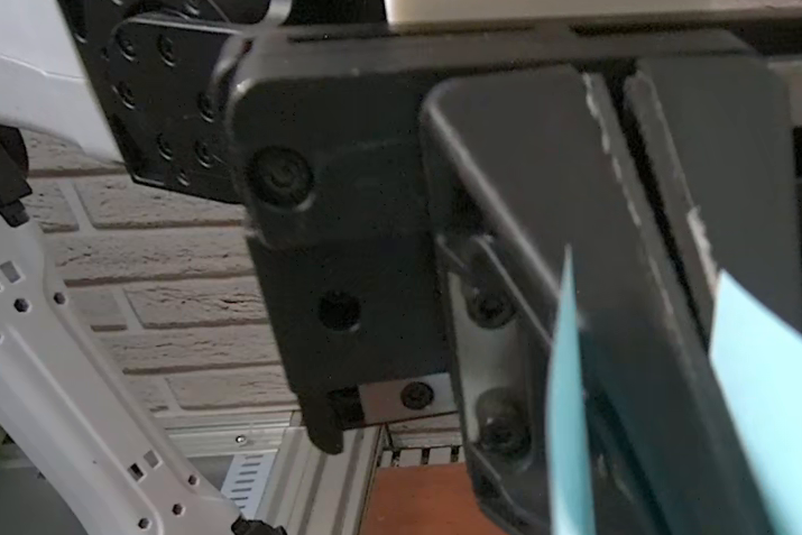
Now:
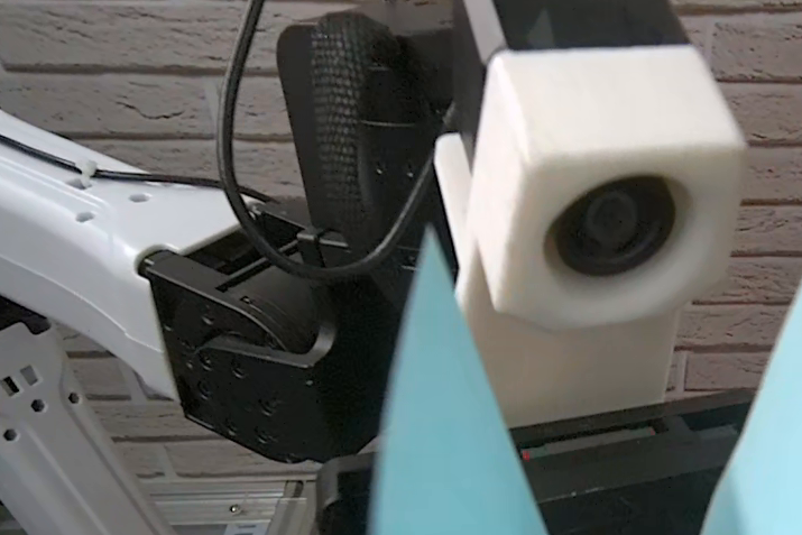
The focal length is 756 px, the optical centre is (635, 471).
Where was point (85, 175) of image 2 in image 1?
moved
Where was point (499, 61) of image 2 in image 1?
moved
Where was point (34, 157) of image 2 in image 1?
moved
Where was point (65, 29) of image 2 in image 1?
out of view
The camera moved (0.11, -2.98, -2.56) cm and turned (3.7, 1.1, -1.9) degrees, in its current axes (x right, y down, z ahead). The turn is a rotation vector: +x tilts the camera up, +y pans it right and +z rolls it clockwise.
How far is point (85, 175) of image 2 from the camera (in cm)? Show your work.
Same point in image 1: it moved, so can't triangulate
Depth ≈ 27.8 cm
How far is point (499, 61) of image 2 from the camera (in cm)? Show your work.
Same point in image 1: it moved, so can't triangulate
Depth ≈ 11.4 cm
